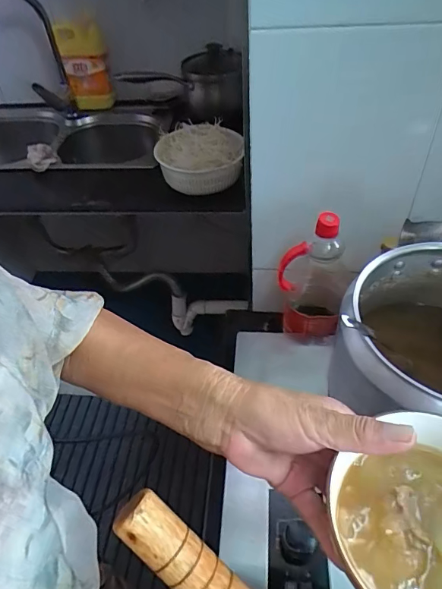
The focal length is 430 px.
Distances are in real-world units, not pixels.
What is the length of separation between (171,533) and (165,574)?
2.4 centimetres

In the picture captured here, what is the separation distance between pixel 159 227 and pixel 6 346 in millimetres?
1315

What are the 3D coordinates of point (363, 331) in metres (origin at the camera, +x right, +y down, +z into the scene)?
(0.141, 0.036, 0.423)

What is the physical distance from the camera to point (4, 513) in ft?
0.81

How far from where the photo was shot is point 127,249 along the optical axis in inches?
64.61

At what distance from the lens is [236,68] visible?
1295 mm

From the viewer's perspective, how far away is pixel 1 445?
0.24 m

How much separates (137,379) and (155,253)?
4.280 feet

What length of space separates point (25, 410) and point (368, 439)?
0.691ft

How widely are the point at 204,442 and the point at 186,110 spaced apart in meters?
1.31

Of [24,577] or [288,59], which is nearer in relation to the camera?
[24,577]

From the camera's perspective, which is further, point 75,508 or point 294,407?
point 75,508

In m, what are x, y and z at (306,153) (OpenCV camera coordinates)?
(0.213, -0.352, 1.067)

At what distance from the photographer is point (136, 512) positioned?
0.881 feet

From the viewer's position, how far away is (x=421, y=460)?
11.62 inches

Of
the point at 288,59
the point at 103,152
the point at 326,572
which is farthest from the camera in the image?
the point at 103,152

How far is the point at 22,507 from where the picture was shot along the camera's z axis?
25.9cm

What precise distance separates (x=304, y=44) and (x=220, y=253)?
2.954 ft

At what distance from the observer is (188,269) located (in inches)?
62.58

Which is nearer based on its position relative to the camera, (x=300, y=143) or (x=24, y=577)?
(x=24, y=577)

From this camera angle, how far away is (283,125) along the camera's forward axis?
100.9 cm

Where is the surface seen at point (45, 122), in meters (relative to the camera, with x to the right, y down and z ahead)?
(-0.617, -0.607, 1.507)

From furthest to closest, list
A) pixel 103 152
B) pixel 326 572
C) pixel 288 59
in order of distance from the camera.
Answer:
pixel 103 152, pixel 288 59, pixel 326 572
